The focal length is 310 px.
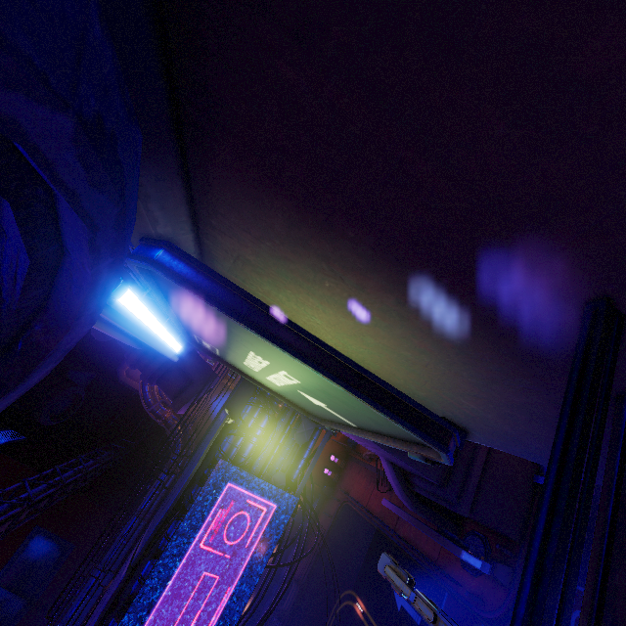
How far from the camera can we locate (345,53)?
150 centimetres

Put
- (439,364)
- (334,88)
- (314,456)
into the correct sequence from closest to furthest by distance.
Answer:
(334,88), (439,364), (314,456)

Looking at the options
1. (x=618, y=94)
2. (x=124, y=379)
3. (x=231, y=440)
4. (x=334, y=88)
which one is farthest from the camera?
(x=124, y=379)

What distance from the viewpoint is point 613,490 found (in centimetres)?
161

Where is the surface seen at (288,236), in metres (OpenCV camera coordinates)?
(-0.25, -0.77, 3.16)

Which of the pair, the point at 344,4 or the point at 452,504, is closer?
the point at 344,4

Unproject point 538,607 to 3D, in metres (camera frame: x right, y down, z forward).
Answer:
(0.95, 1.25, 1.32)

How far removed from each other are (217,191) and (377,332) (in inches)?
96.8

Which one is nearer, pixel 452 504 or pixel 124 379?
pixel 452 504

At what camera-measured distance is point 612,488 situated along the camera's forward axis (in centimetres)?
162

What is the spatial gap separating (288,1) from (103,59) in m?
1.10

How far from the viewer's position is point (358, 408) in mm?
5520

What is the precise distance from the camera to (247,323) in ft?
13.1

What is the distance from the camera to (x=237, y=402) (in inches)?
524

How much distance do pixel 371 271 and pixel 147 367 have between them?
14624 millimetres

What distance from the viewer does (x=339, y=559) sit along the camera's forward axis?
89.8ft

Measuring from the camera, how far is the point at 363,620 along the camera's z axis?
21328 mm

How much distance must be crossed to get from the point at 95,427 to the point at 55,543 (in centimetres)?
1930

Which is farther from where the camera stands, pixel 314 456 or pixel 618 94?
pixel 314 456

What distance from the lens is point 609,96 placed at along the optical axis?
1.17 m

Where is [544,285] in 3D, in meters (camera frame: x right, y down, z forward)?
(1.51, -0.18, 2.04)

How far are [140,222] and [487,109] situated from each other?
3.87 m

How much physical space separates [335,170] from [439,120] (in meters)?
0.75
